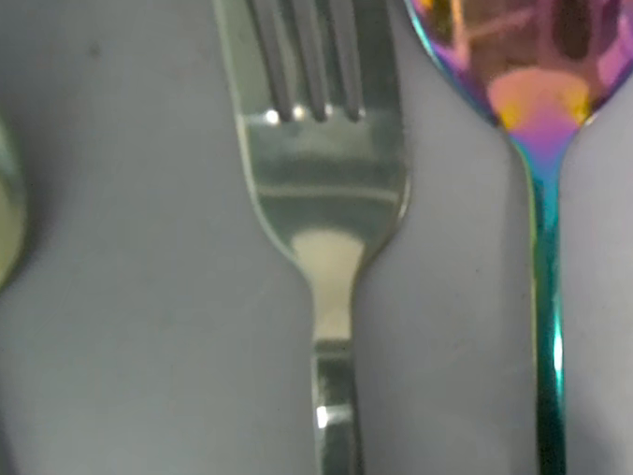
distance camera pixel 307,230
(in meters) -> about 0.098 m
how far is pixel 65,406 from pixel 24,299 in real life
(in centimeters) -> about 1.7 cm
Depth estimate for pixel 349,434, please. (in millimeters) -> about 104 mm
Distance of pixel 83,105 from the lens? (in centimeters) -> about 10.4 cm
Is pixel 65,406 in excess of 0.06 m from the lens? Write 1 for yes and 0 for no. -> 1
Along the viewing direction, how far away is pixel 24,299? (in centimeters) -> about 11.4 cm
